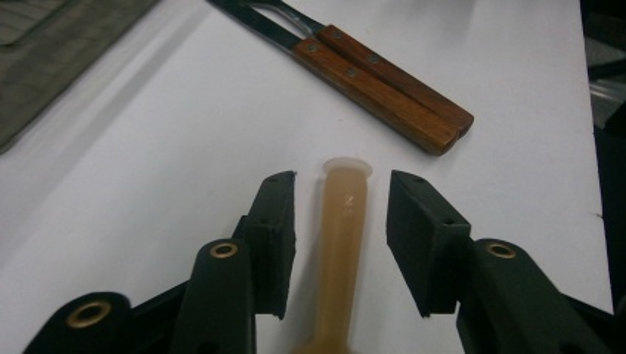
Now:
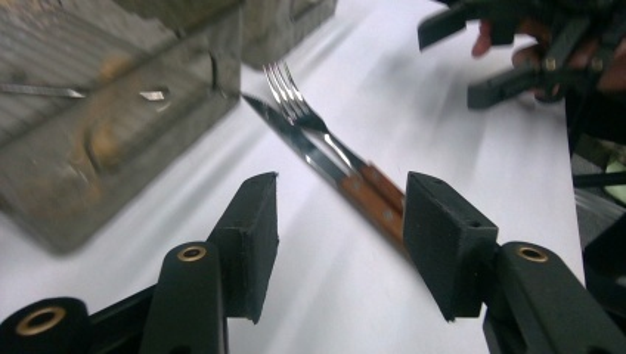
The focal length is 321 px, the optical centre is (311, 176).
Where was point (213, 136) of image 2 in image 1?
[147, 23]
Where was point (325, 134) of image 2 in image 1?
[279, 7]
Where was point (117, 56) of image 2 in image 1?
out of view
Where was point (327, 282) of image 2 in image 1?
[285, 150]
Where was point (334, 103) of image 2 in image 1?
out of view
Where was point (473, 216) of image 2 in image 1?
on the gripper
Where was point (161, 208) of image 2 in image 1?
[94, 100]
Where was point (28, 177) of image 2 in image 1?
out of view
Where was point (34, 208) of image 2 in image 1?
out of view
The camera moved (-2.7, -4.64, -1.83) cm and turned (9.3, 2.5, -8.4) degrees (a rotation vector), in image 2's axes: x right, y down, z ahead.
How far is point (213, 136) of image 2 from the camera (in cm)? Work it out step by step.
Same point in image 1: (147, 23)
Lens distortion: small
Corrected for the turn = (147, 23) rotated by (-9.3, -2.5, 8.4) degrees = (160, 59)
Parallax in y = 59 - 136 = -77 px
Pixels from centre = 59 - 176 = -117 px
Depth = (focal length * move down - pixels from centre * move ahead) / parallax = (321 * (-4.64) - (-117) * (-1.83)) / (-77) = (-1489.44 - 214.11) / (-77) = -1703.55 / (-77) = 22.1 cm
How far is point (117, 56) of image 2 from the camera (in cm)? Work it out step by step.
Same point in image 1: out of view, so can't triangulate
Depth by eye ~ 24.5 cm
